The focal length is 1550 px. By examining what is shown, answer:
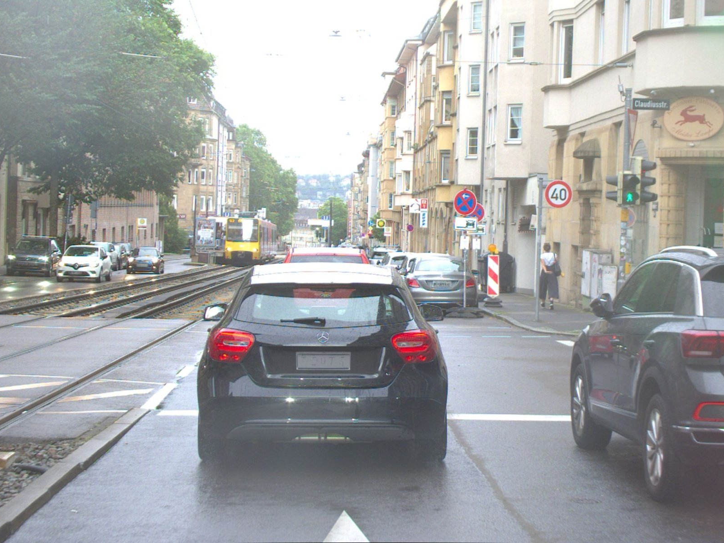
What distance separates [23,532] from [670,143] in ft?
79.7

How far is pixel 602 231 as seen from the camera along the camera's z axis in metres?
38.9

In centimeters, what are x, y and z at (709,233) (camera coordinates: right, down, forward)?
(684, -74, 3055)

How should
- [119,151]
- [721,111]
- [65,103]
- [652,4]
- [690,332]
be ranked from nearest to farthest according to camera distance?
1. [690,332]
2. [721,111]
3. [652,4]
4. [65,103]
5. [119,151]

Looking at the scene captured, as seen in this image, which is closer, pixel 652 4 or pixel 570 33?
pixel 652 4

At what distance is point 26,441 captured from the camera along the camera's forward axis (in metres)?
11.8

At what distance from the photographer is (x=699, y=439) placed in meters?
8.82

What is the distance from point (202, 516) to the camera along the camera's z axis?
357 inches

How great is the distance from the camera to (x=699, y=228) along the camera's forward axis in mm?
30311

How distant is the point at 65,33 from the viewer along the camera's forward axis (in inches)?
2032

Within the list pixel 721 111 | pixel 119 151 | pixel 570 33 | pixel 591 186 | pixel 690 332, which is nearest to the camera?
pixel 690 332

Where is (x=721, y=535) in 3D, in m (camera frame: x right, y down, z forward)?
(1.97, 1.44, 8.50)

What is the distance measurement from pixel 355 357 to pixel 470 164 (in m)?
58.1

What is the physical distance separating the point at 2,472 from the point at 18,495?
0.96 metres

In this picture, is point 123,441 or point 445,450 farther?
point 123,441

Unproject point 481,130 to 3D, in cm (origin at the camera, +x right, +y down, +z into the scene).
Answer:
(521, -608, 6768)

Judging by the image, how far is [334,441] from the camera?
34.0ft

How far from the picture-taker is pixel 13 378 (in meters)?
16.5

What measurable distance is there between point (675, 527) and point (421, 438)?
205cm

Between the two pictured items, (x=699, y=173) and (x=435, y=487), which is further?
(x=699, y=173)

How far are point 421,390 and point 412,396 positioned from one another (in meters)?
0.09

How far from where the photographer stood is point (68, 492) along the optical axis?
9.65 metres

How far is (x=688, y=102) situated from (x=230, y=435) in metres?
21.2
